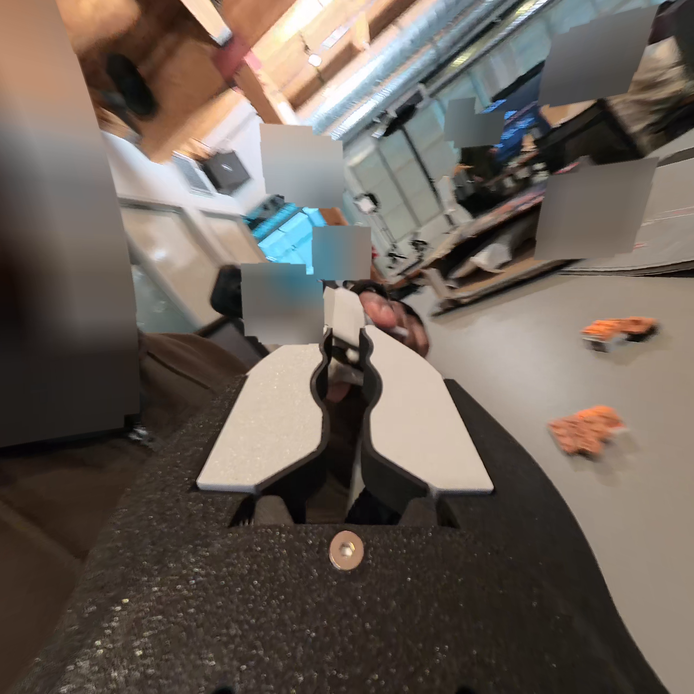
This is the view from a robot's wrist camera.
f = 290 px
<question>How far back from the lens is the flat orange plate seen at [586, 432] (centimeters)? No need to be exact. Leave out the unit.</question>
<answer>16</answer>
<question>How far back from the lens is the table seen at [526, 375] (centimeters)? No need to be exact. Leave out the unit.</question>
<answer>24</answer>
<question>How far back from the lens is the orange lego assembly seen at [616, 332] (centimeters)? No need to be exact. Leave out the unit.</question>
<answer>21</answer>
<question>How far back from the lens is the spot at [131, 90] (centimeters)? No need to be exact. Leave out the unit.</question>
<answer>249</answer>
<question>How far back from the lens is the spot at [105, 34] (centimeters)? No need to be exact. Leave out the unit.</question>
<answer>224</answer>
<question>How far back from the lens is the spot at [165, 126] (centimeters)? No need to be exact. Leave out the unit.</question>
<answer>280</answer>
